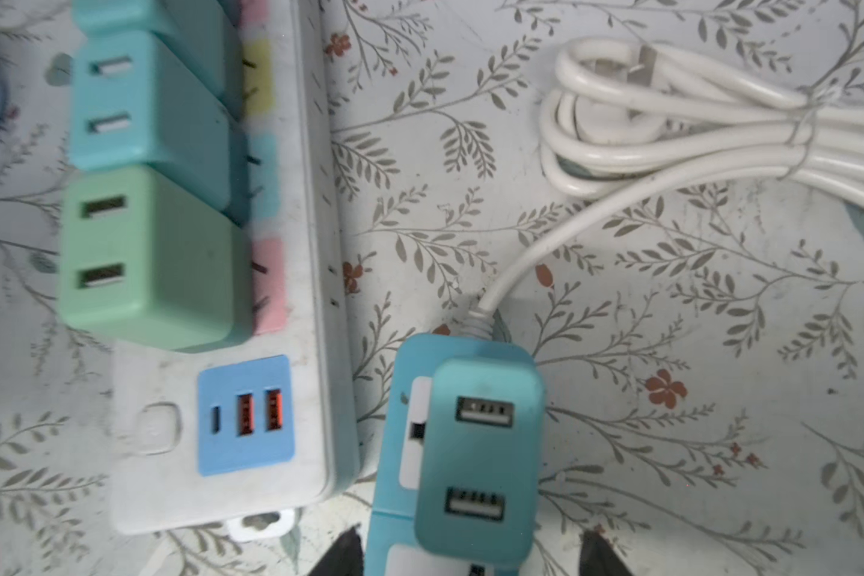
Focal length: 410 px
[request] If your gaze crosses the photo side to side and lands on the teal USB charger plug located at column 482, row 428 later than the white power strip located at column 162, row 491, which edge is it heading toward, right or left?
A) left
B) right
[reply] B
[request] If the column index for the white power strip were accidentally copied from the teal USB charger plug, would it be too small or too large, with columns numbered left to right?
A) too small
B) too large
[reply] B
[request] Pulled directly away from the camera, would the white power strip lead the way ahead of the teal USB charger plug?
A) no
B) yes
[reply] B
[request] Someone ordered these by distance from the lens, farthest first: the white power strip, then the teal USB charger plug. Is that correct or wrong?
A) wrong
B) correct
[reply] B
